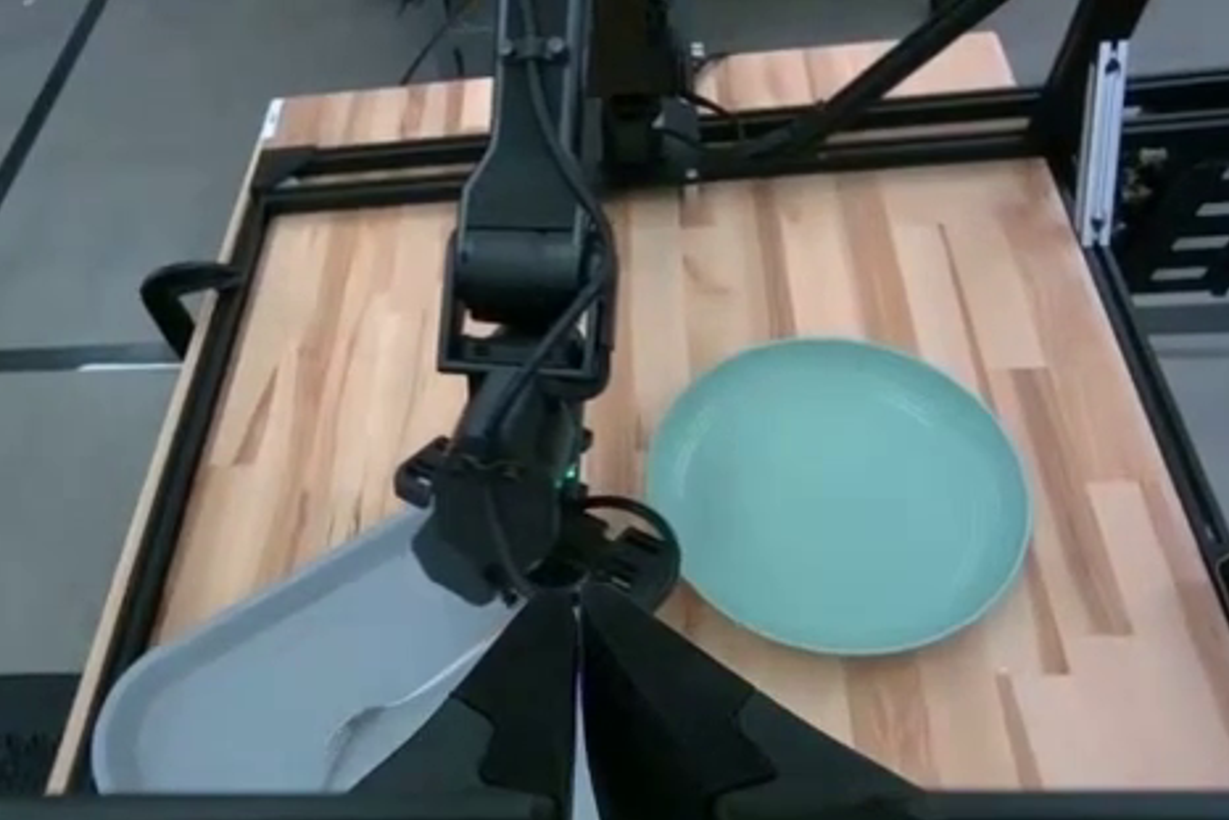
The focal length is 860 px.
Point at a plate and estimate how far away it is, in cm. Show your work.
Pixel: (839, 491)
Edges: (650, 498), (1029, 498)
Size in pixels = 1029 − 650 = 379 px
True size ≈ 24.7 cm
Depth = focal length × true size ÷ size in pixels = 860 × 24.7 ÷ 379 = 56.0 cm
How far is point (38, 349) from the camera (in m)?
2.08
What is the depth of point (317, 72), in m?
2.56
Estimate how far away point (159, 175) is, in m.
2.40
